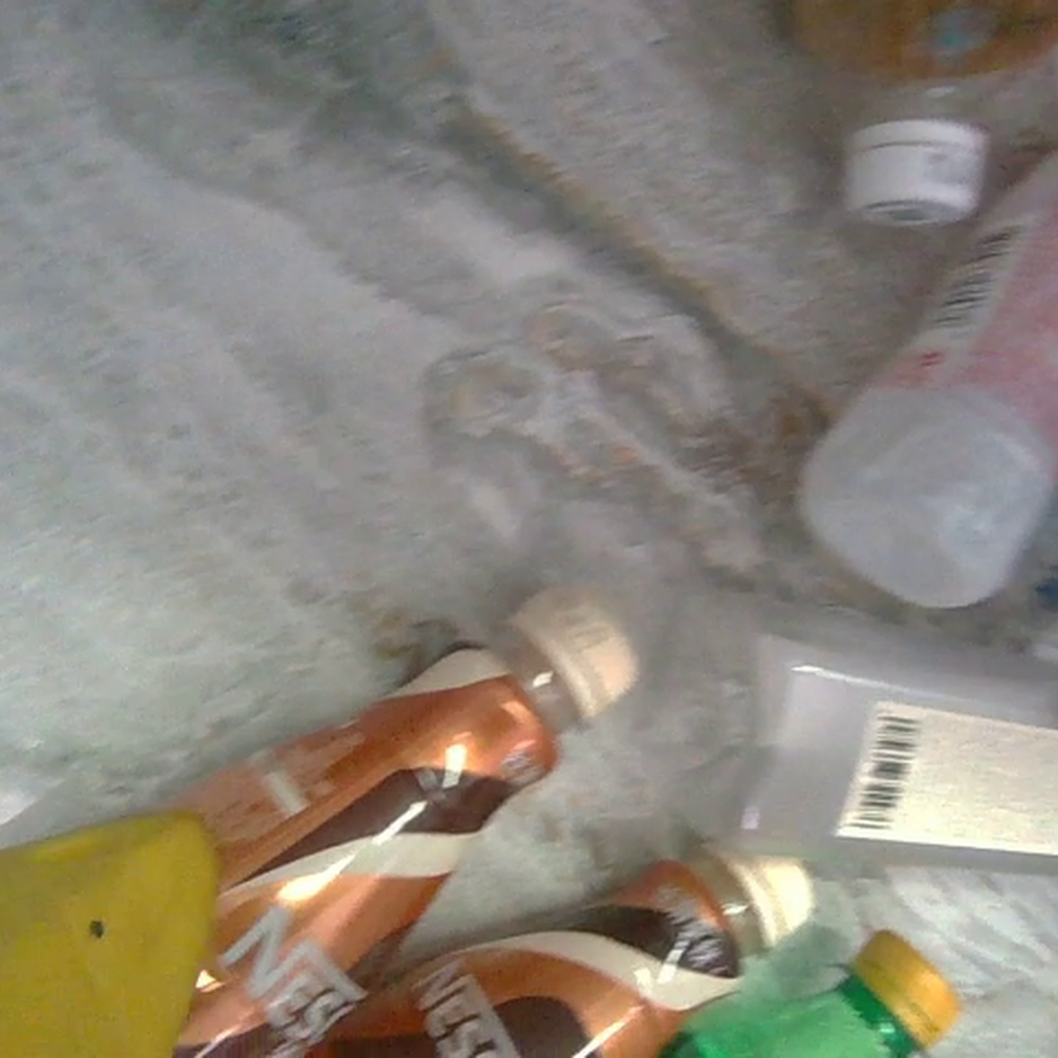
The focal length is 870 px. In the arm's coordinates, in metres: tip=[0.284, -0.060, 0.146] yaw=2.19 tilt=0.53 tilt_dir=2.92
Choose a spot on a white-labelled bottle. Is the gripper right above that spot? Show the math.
White-labelled bottle: at (926, 486)
Where the gripper would land: (445, 637)
Offset right in the picture ≈ 0.100 m
Offset up in the picture ≈ 0.033 m
Picture right, in the arm's axes = (cos(yaw), sin(yaw)) = (cos(2.19), sin(2.19)) = (-0.580, 0.814)
Picture up, in the arm's axes = (-sin(yaw), cos(yaw)) = (-0.814, -0.580)
Move = offset right × picture right + offset up × picture up = 0.100 × (-0.580, 0.814) + 0.033 × (-0.814, -0.580) = (-0.085, 0.062) m
New position = tip + move = (0.284, -0.060) + (-0.085, 0.062) = (0.199, 0.002) m
Distance to move = √((-0.085)² + 0.062²) = 0.105 m
Lined up (within 0.02 m)? 0.105 ≥ 0.02, so no
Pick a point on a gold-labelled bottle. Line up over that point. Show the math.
Gold-labelled bottle: at (344, 825)
Where the gripper would land: (445, 637)
Offset right in the picture ≈ -0.026 m
Offset up in the picture ≈ -0.029 m
Picture right, in the arm's axes = (cos(yaw), sin(yaw)) = (cos(2.19), sin(2.19)) = (-0.580, 0.814)
Picture up, in the arm's axes = (-sin(yaw), cos(yaw)) = (-0.814, -0.580)
Move = offset right × picture right + offset up × picture up = -0.026 × (-0.580, 0.814) + (-0.029) × (-0.814, -0.580) = (0.039, -0.004) m
New position = tip + move = (0.284, -0.060) + (0.039, -0.004) = (0.323, -0.064) m
Distance to move = √(0.039² + (-0.004)²) = 0.039 m
Lined up to begin with (within 0.02 m)? 0.039 ≥ 0.02, so no
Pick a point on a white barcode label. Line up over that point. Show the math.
White barcode label: at (942, 776)
Where the gripper would land: (445, 637)
Offset right in the picture ≈ 0.109 m
Offset up in the picture ≈ -0.036 m
Picture right, in the arm's axes = (cos(yaw), sin(yaw)) = (cos(2.19), sin(2.19)) = (-0.580, 0.814)
Picture up, in the arm's axes = (-sin(yaw), cos(yaw)) = (-0.814, -0.580)
Move = offset right × picture right + offset up × picture up = 0.109 × (-0.580, 0.814) + (-0.036) × (-0.814, -0.580) = (-0.034, 0.110) m
New position = tip + move = (0.284, -0.060) + (-0.034, 0.110) = (0.250, 0.050) m
Distance to move = √((-0.034)² + 0.110²) = 0.115 m
Lined up to begin with (within 0.02 m)? 0.115 ≥ 0.02, so no
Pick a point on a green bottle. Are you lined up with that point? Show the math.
Green bottle: at (893, 1003)
Where the gripper would land: (445, 637)
Offset right in the picture ≈ 0.116 m
Offset up in the picture ≈ -0.111 m
Picture right, in the arm's axes = (cos(yaw), sin(yaw)) = (cos(2.19), sin(2.19)) = (-0.580, 0.814)
Picture up, in the arm's axes = (-sin(yaw), cos(yaw)) = (-0.814, -0.580)
Move = offset right × picture right + offset up × picture up = 0.116 × (-0.580, 0.814) + (-0.111) × (-0.814, -0.580) = (0.023, 0.159) m
New position = tip + move = (0.284, -0.060) + (0.023, 0.159) = (0.307, 0.099) m
Distance to move = √(0.023² + 0.159²) = 0.161 m
Lined up (within 0.02 m)? 0.161 ≥ 0.02, so no
